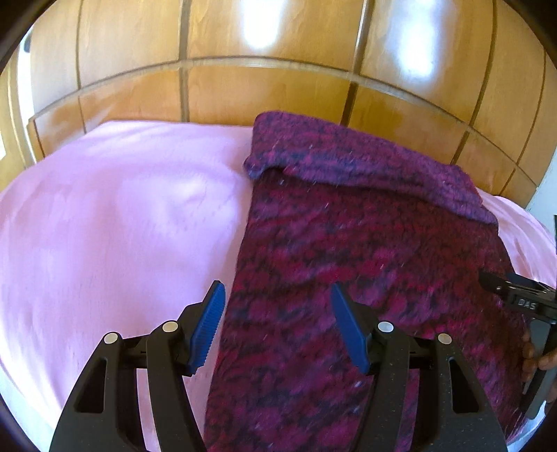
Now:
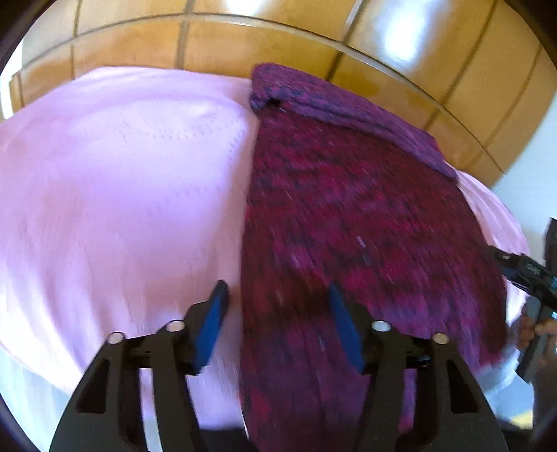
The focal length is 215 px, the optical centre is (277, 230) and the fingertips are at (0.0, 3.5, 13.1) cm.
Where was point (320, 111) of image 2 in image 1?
[329, 173]
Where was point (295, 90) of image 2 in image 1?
[296, 154]
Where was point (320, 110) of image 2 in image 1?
[329, 172]
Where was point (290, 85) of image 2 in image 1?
[291, 144]
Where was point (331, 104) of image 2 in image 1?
[341, 164]
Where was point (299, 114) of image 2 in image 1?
[304, 180]
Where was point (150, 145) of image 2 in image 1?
[131, 244]
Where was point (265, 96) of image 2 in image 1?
[261, 165]
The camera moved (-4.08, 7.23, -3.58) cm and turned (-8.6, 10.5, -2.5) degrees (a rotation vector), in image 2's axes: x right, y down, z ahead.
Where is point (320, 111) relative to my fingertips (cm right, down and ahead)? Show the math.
Same point in image 1: (329, 173)
Lens distortion: too large to triangulate
Depth by eye ≈ 25.6 cm
Right of the camera ≈ 5.9 cm
Down from the camera ≈ -16.2 cm
Offset = (right, down, depth) − fingertips = (5.9, -16.2, 25.6) − (0.0, 3.5, 13.1) = (5.9, -19.7, 12.5) cm
Is that point where the fingertips would close? no
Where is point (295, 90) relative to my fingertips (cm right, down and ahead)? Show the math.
Same point in image 1: (296, 154)
Lens distortion: too large to triangulate
Depth by eye ≈ 24.1 cm
Right of the camera ≈ 2.3 cm
Down from the camera ≈ -18.6 cm
Offset = (right, down, depth) − fingertips = (2.3, -18.6, 24.1) − (0.0, 3.5, 13.1) = (2.3, -22.1, 11.0) cm
Is that point where the fingertips would close? no
